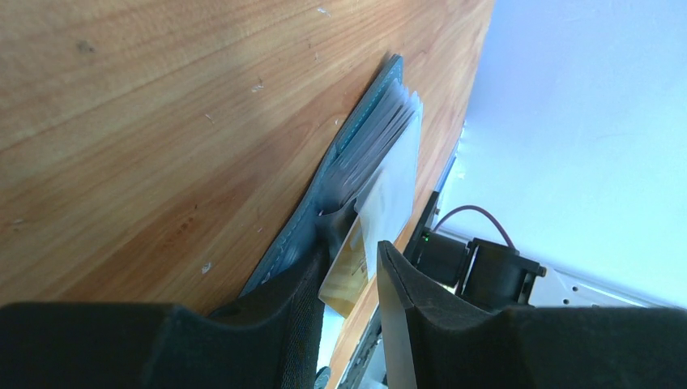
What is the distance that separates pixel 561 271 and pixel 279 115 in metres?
0.88

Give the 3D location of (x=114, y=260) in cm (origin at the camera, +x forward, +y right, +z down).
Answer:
(6.1, -4.1, 1.1)

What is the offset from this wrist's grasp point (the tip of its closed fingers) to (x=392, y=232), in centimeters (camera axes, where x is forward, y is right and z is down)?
(2.9, 2.2, -0.1)

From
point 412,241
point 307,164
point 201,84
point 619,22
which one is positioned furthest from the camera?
point 619,22

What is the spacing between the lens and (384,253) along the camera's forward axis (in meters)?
0.12

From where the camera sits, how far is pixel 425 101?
0.869 feet

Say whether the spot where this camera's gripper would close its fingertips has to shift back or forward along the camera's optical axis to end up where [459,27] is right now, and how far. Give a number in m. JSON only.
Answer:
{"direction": "forward", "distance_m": 0.147}

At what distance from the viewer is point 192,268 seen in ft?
0.27

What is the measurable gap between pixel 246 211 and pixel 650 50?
2.121 feet

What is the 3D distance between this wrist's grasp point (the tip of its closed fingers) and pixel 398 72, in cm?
7.9

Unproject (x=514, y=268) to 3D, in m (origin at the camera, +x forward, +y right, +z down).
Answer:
(0.406, 0.192, 0.082)

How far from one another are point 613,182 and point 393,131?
0.67 meters

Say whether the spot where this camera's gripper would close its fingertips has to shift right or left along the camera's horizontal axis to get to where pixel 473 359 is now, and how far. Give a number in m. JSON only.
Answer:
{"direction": "right", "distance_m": 0.016}

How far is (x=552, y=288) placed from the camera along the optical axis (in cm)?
39.9

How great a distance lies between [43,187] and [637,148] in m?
0.75

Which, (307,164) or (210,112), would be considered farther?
(307,164)

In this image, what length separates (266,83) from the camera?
0.08m

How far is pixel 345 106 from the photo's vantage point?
0.431ft

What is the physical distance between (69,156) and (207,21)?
0.107ft

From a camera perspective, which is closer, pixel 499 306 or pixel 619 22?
pixel 499 306

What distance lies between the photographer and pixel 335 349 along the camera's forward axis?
0.816ft

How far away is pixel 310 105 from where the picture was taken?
4.23 inches

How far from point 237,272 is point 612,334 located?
0.291 feet

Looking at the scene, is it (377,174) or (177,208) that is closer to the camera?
(177,208)

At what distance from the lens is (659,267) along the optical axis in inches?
27.03

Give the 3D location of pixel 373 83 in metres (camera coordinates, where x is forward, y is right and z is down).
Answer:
(0.141, 0.010, -0.046)

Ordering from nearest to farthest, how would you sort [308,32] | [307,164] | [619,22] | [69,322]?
[69,322] → [308,32] → [307,164] → [619,22]
